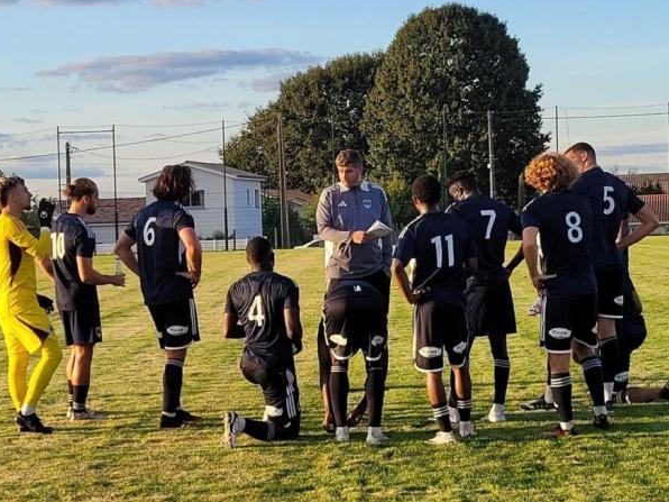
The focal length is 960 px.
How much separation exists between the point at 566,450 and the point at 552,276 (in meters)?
1.28

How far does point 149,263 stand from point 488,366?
15.3 feet

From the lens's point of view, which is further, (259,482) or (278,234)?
(278,234)

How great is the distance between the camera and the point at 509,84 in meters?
60.0

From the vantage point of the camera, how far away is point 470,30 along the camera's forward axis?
6011cm

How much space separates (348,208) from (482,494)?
256cm

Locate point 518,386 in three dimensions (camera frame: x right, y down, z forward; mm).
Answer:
(1810, 1340, 9476)

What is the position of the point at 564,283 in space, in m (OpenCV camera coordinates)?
(1.71, 0.24, 7.16)

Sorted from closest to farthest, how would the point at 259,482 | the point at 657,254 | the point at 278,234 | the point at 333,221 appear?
the point at 259,482, the point at 333,221, the point at 657,254, the point at 278,234

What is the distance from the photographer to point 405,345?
12.8 m

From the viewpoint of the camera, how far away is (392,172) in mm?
61959

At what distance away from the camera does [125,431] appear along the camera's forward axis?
7874 mm

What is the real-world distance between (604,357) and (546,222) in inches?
68.4

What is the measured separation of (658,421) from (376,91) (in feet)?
187

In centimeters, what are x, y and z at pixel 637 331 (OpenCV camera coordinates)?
(273, 73, 868)

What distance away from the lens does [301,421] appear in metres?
8.11

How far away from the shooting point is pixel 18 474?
21.5ft

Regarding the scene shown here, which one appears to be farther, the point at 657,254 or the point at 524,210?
the point at 657,254

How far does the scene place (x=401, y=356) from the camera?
11801mm

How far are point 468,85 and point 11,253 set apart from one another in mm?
54521

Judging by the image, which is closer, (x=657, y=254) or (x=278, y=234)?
(x=657, y=254)

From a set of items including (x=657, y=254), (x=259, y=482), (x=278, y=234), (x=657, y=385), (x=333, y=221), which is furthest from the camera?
(x=278, y=234)

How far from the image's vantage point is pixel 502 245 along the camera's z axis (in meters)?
7.86
